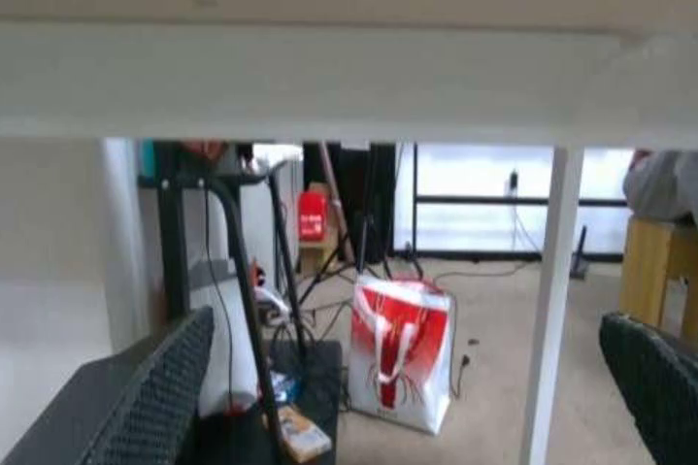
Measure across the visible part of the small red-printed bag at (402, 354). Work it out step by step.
Real span ~ 30.8 cm
Edges: (348, 350), (450, 358)
Span in the image = sqrt((450 - 348)**2 + (358 - 350)**2) = 102 px
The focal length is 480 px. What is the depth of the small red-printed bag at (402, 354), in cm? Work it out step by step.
Depth = focal length * real span / span in the image = 480 * 30.8 / 102 = 144.9 cm
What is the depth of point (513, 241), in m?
3.05
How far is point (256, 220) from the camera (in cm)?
183.7
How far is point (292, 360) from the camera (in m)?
1.53
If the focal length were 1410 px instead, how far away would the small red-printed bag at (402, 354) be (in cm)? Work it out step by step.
Depth = focal length * real span / span in the image = 1410 * 30.8 / 102 = 425.8 cm
